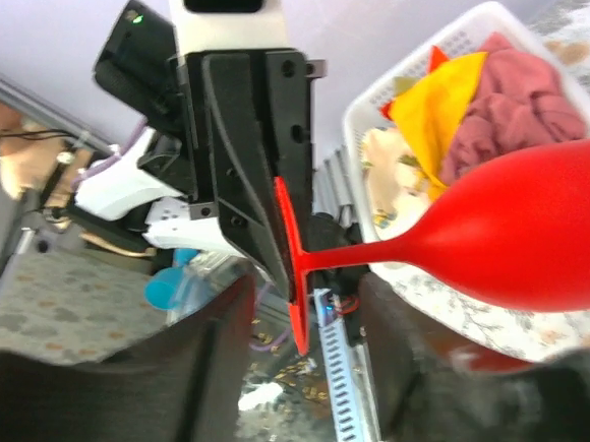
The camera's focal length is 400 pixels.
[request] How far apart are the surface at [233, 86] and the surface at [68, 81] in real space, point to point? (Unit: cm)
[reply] 58.8 cm.
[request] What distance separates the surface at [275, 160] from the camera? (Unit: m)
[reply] 0.199 m.
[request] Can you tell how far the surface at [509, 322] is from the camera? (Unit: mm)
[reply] 417 mm.
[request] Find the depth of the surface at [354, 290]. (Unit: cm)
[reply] 57.6 cm.
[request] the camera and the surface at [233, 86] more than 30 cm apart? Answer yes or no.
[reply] No.
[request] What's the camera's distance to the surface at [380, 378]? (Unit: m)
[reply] 0.105 m.
